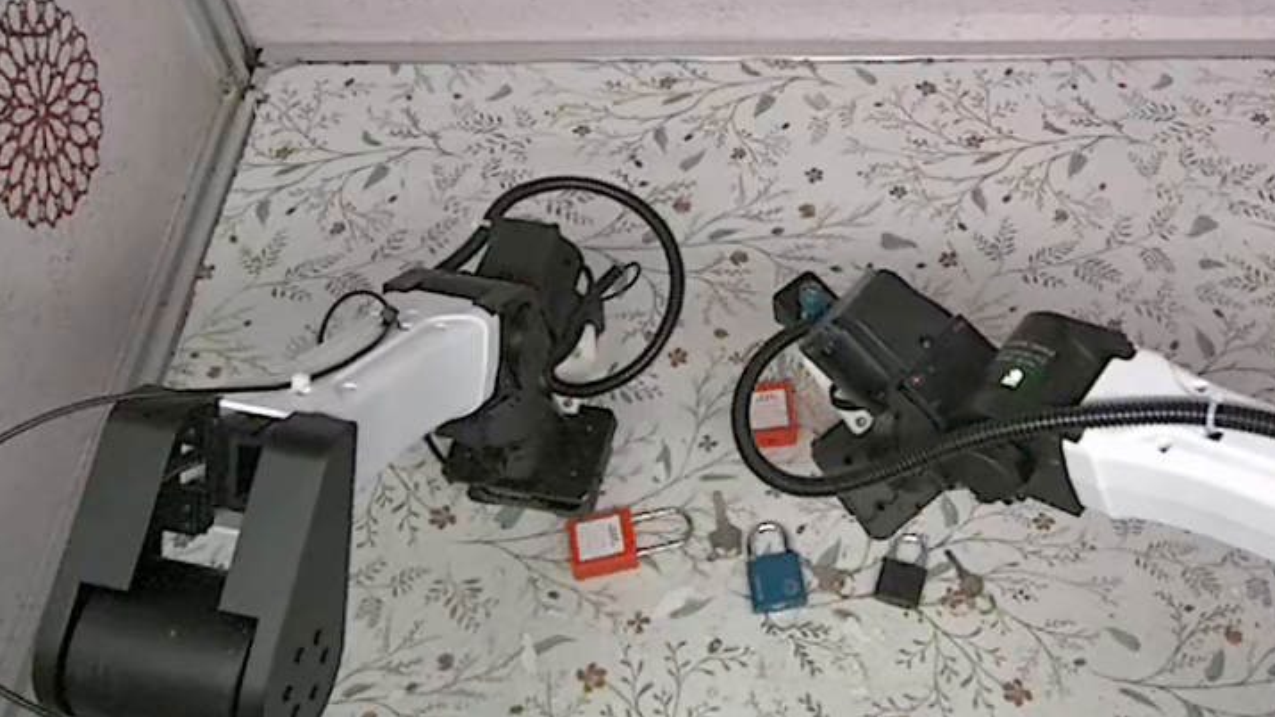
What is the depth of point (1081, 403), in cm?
57.8
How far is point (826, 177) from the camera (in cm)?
114.7
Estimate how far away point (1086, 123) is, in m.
1.189
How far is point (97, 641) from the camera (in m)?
0.481
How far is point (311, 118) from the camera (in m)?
1.187
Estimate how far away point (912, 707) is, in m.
0.864
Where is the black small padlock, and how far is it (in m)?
(904, 585), 0.915 m
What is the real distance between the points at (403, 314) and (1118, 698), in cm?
53.2
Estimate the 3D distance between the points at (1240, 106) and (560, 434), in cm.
70.1
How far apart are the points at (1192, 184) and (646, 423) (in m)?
0.510
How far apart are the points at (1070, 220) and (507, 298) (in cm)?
56.4
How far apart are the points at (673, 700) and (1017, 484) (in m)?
0.389
